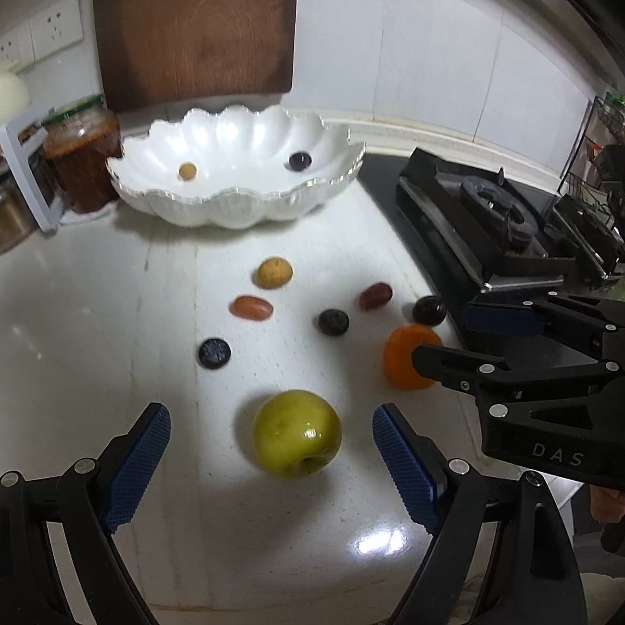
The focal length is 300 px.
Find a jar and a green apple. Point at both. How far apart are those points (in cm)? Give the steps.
Jar: at (83, 133), depth ~ 22.6 cm
Green apple: at (297, 428), depth ~ 13.5 cm
Offset across the image ~ 34.4 cm
Depth offset = 22.6 - 13.5 = 9.1 cm
Total distance = sqrt(offset across the image**2 + depth offset**2) = sqrt(34.4**2 + 9.1**2) = 35.6 cm
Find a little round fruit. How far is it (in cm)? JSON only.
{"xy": [401, 374], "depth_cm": 17.5}
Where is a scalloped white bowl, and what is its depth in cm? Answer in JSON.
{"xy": [246, 142], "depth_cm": 37.1}
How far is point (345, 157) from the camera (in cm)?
29.2
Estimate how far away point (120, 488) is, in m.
0.07
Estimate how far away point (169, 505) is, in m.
0.15
